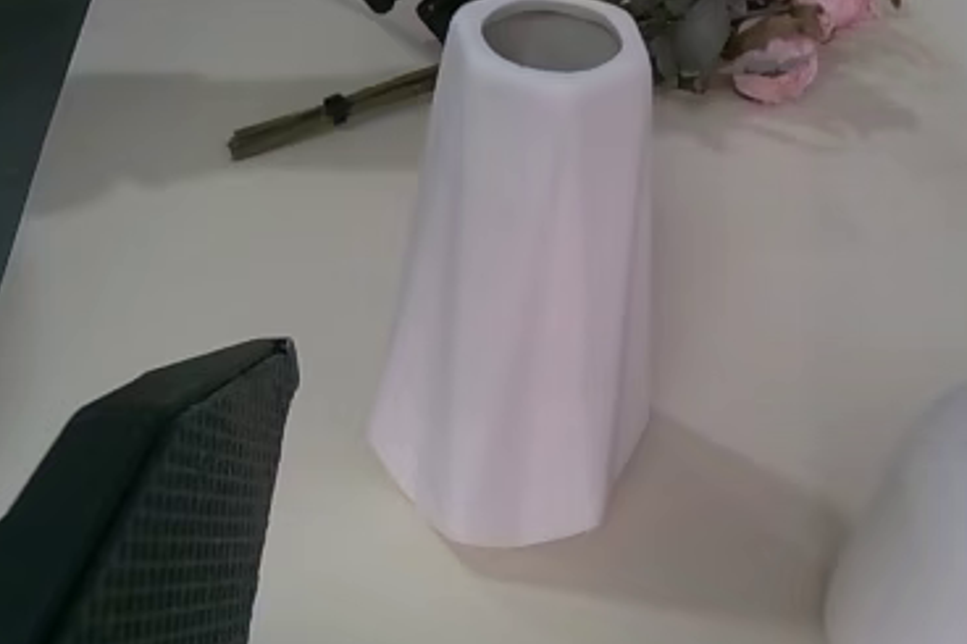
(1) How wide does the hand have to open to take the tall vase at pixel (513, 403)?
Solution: roughly 2.4 in
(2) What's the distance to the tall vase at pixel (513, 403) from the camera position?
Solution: roughly 10.6 in
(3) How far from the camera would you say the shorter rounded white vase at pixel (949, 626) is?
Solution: roughly 9.8 in
